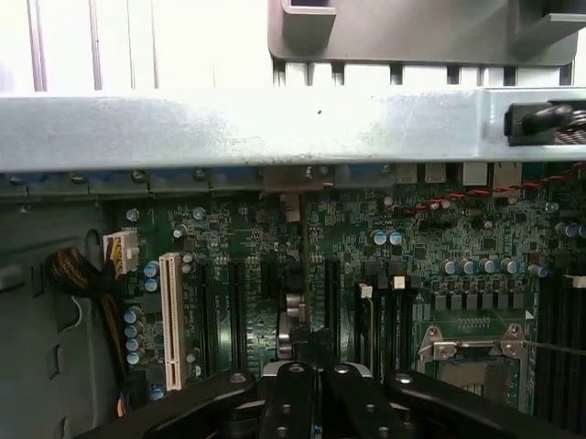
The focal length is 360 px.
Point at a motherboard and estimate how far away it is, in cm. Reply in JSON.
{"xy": [428, 288], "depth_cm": 23.7}
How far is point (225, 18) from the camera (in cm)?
23.6
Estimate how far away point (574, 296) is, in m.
0.237
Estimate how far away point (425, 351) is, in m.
0.239
